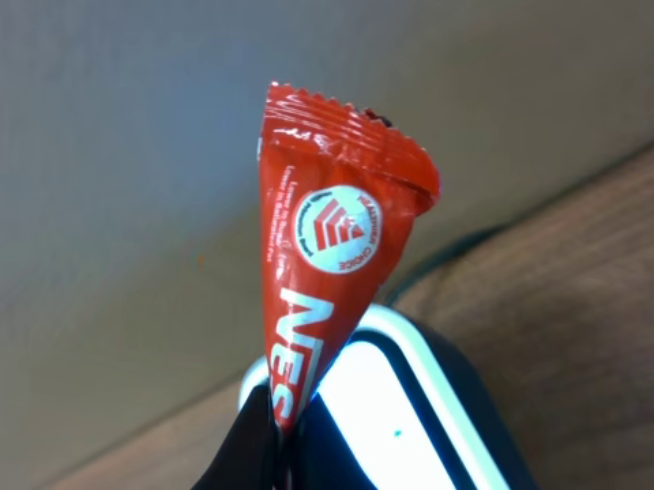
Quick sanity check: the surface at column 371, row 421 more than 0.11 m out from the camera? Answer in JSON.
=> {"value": true}
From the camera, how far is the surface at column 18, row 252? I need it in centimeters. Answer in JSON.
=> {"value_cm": 16.5}
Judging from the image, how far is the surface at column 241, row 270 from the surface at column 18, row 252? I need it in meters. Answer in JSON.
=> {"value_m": 0.095}
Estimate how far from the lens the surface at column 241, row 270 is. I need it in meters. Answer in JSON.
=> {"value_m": 0.212}
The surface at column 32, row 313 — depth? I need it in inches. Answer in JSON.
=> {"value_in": 7.8}
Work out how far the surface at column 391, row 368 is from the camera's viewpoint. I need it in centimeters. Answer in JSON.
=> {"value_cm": 15.7}
